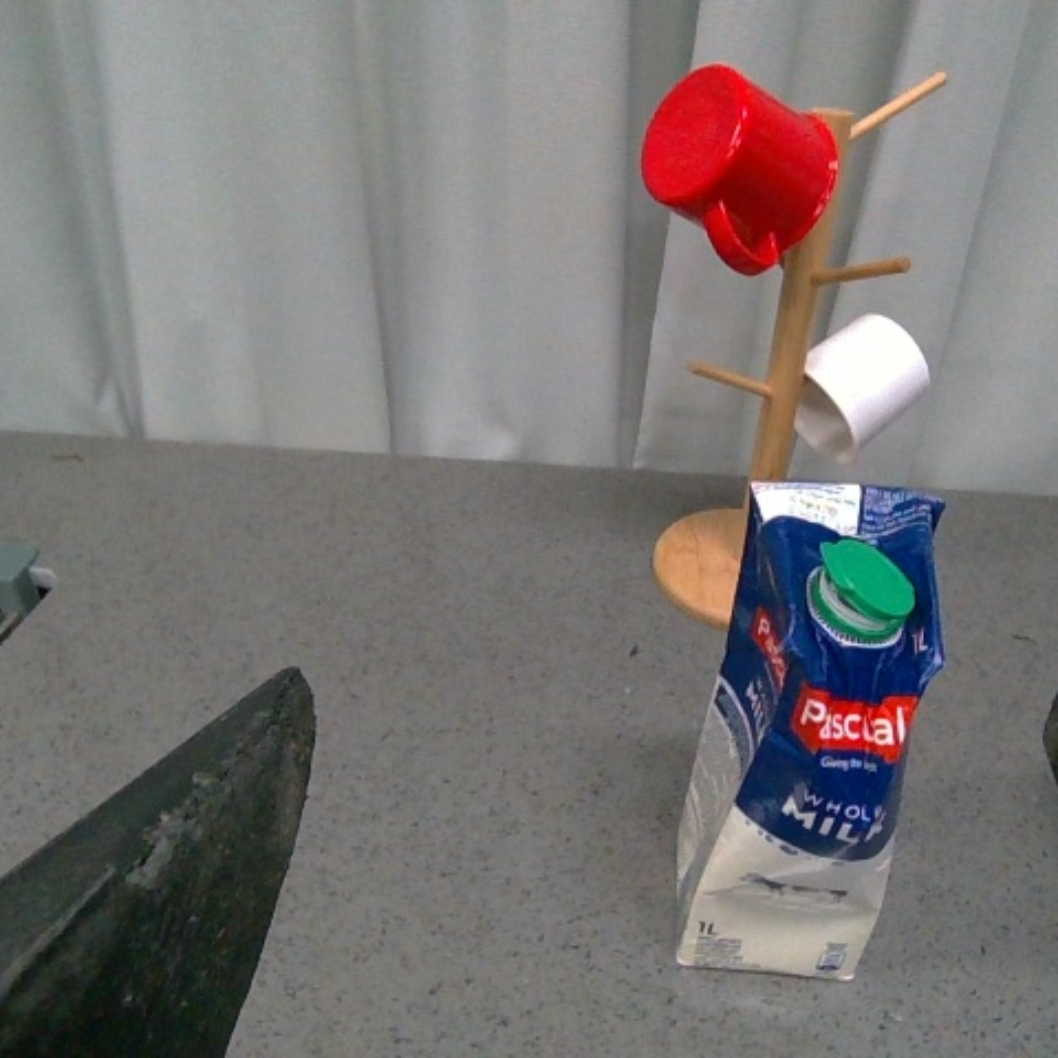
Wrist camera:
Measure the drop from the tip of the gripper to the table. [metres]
0.275 m
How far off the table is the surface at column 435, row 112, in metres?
0.255 m
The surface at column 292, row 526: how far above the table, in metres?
0.000 m
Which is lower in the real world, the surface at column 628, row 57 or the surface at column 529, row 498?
the surface at column 529, row 498
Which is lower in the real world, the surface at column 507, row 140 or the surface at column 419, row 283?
the surface at column 419, row 283
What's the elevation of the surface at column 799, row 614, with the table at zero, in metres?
0.183 m
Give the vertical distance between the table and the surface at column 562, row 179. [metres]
0.220 m
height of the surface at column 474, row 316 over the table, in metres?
0.118 m
